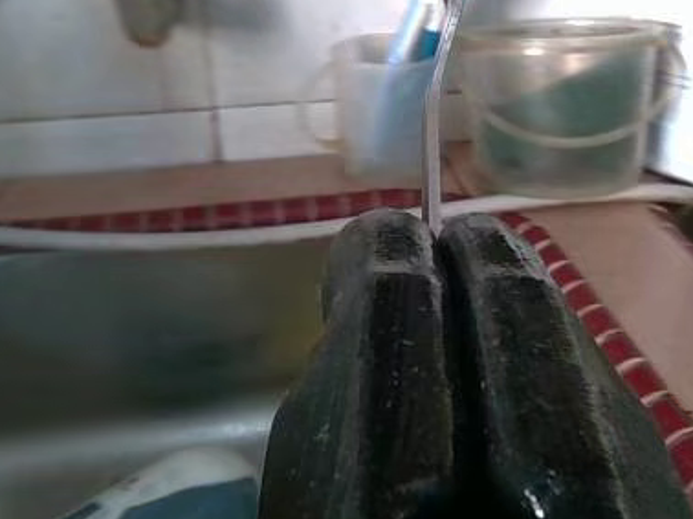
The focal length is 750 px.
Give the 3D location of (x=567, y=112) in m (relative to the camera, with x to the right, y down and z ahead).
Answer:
(0.116, -0.077, 0.380)

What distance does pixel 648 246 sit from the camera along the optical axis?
38.1 centimetres

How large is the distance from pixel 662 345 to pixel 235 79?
29.6 centimetres

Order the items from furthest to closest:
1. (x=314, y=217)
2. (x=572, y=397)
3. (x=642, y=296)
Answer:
(x=314, y=217) > (x=642, y=296) > (x=572, y=397)

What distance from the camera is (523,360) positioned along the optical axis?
0.218 ft

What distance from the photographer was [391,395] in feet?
0.21

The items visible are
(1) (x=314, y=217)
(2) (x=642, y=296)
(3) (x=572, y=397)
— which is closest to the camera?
(3) (x=572, y=397)

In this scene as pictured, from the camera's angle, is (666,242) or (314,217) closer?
(666,242)

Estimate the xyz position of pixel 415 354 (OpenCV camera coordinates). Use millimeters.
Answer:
(6, 8, 67)

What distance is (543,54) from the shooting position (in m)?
0.37

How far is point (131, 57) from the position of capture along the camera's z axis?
1.473ft

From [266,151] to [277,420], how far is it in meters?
0.43

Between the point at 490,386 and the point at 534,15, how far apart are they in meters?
0.45

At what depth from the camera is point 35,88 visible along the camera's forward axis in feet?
1.48

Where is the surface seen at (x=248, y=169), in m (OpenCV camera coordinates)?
(-0.063, -0.058, 0.477)

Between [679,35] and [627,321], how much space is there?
185 mm

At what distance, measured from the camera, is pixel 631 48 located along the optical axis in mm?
380

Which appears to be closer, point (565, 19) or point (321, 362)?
point (321, 362)

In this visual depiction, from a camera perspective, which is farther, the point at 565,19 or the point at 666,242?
the point at 565,19

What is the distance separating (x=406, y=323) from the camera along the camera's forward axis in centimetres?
7.0

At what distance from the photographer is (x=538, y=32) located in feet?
1.46

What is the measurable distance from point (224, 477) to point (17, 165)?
242 mm
